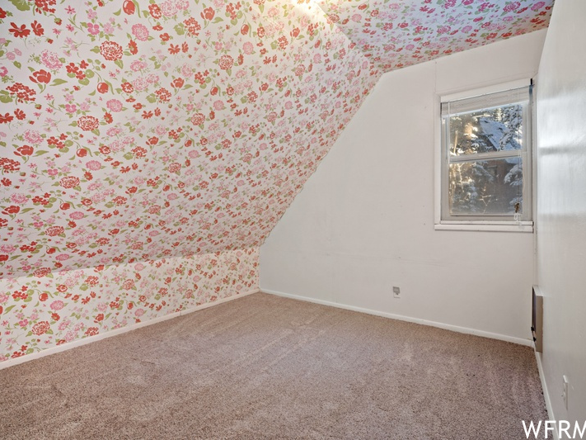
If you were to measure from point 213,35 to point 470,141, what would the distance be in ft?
7.16

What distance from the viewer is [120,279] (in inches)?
109

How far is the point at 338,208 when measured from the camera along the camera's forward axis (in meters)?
3.39

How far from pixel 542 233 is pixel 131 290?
10.1 ft

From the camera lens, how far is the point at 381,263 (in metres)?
3.12

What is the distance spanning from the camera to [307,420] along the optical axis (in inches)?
62.5

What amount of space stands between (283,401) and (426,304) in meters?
1.68

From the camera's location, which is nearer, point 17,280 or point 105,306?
point 17,280

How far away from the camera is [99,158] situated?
188 cm

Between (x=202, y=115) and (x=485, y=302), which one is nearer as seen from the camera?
(x=202, y=115)

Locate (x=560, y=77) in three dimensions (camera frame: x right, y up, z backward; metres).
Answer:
(1.10, 0.59, -1.35)

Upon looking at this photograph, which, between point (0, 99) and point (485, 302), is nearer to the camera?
point (0, 99)

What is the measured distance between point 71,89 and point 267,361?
1.94m

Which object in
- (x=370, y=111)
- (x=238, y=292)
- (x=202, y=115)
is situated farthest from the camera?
(x=238, y=292)

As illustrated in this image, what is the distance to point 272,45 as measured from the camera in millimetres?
2057

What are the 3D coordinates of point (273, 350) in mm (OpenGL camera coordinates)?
(-147, -961, -2397)

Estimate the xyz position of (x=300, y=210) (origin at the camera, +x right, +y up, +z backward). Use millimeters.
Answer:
(83, 103, -3699)

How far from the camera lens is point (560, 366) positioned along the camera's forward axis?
135 centimetres

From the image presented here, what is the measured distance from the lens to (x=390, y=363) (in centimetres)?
217

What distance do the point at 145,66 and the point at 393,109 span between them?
215 centimetres

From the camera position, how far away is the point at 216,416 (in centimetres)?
161

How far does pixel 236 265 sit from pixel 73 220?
1916mm

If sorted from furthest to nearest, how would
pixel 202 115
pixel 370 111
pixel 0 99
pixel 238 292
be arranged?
1. pixel 238 292
2. pixel 370 111
3. pixel 202 115
4. pixel 0 99
